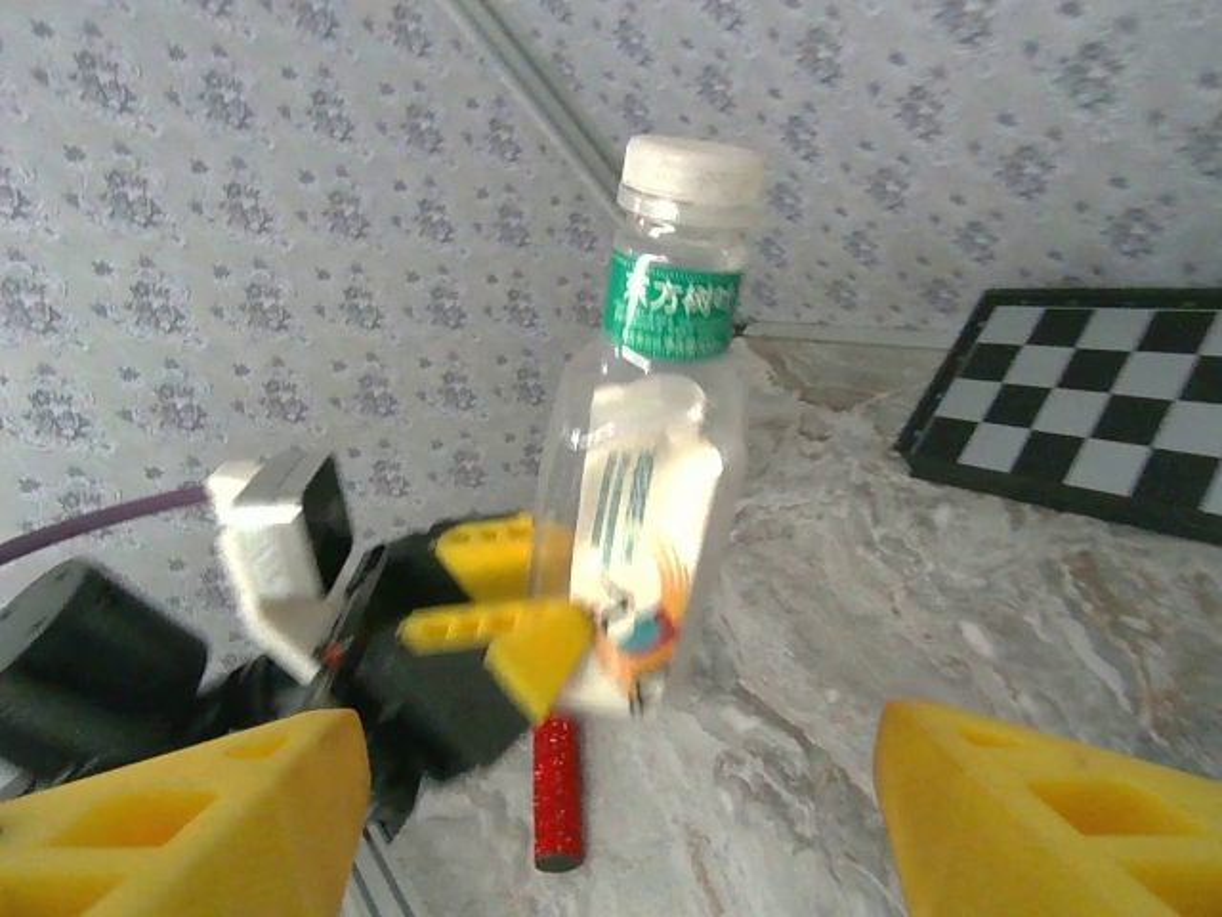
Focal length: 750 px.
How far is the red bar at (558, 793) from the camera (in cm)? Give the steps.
Real span: about 4.2 cm
Endpoints: (533, 793), (581, 793)
Span in pixels = 581 - 533 = 48 px
Distance from the camera = focal length * real span / span in pixels = 750 * 4.2 / 48 = 65.6 cm
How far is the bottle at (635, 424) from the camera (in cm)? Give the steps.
Real span: about 6.4 cm
Endpoints: (554, 406), (746, 451)
Span in pixels = sqrt((746 - 554)^2 + (451 - 406)^2) = 197 px
Distance from the camera = focal length * real span / span in pixels = 750 * 6.4 / 197 = 24.4 cm
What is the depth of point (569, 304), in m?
0.859
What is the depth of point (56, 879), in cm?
5.7
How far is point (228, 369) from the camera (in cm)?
66.9
